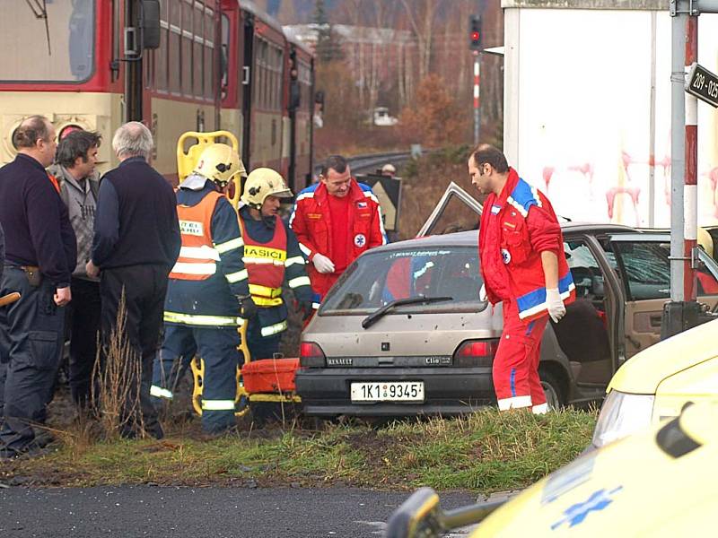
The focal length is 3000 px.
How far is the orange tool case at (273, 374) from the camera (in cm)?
1850.0
